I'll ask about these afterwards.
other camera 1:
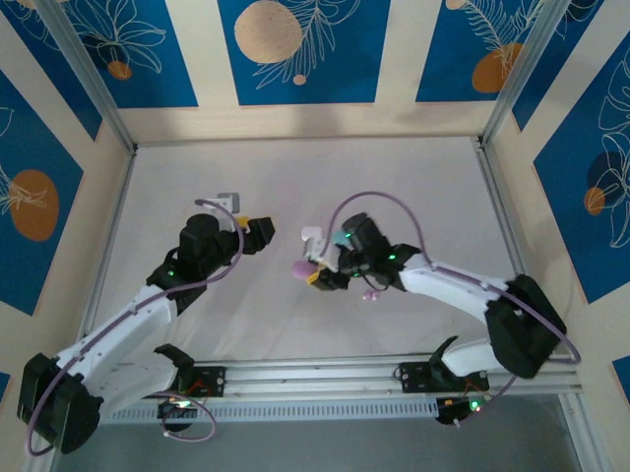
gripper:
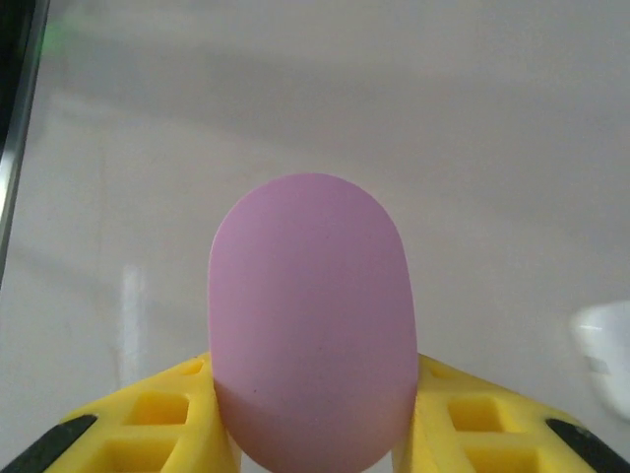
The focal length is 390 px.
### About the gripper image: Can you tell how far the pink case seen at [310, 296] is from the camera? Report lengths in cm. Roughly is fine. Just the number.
7

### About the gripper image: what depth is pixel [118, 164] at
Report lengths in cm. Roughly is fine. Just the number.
26

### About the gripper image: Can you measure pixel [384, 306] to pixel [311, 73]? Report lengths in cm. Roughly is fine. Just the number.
27

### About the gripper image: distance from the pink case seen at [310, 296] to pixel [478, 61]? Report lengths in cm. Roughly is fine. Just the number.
31

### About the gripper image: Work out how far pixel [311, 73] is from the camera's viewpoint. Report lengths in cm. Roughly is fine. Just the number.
30

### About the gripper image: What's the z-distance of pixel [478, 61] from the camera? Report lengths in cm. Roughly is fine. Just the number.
31

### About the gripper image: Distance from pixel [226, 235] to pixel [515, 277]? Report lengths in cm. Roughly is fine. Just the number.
21

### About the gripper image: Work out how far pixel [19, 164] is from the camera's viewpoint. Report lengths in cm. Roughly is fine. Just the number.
26

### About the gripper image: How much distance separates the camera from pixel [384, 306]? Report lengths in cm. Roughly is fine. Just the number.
7

